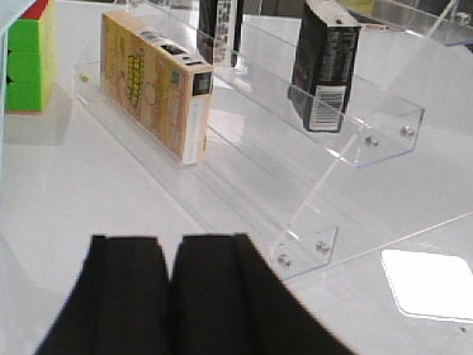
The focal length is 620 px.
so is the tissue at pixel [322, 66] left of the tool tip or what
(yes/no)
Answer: No.
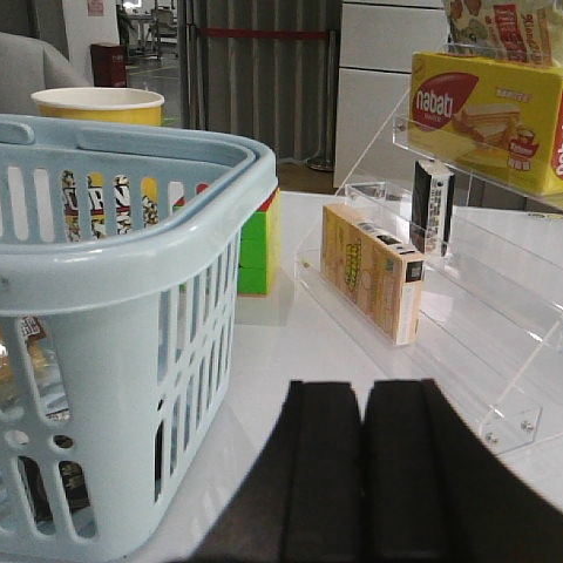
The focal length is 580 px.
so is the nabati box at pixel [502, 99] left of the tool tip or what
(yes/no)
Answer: No.
